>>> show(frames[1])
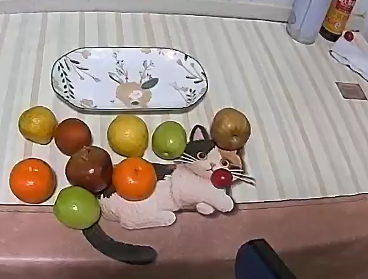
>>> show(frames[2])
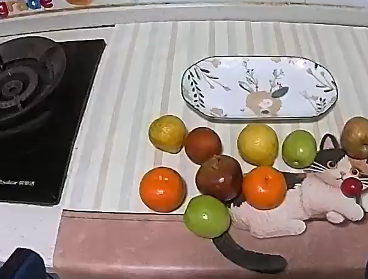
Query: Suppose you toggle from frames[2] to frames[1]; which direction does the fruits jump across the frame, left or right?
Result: left
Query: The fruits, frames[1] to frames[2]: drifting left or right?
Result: right
